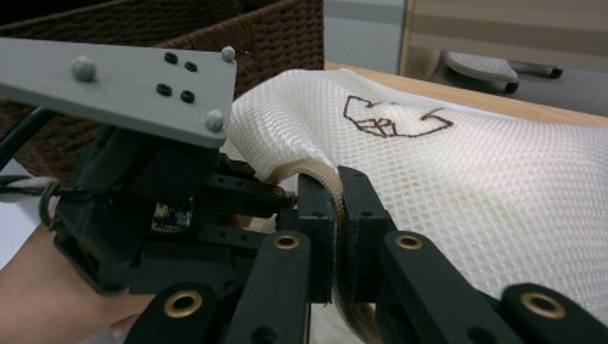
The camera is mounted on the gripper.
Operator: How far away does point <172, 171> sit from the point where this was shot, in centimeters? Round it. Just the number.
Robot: 11
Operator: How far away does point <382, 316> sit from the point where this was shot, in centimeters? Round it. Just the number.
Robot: 7
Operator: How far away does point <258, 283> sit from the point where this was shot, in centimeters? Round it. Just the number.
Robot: 6
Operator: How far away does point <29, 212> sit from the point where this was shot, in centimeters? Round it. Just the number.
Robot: 29
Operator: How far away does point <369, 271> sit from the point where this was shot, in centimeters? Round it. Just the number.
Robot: 8
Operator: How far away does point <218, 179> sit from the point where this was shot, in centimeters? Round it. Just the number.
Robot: 17
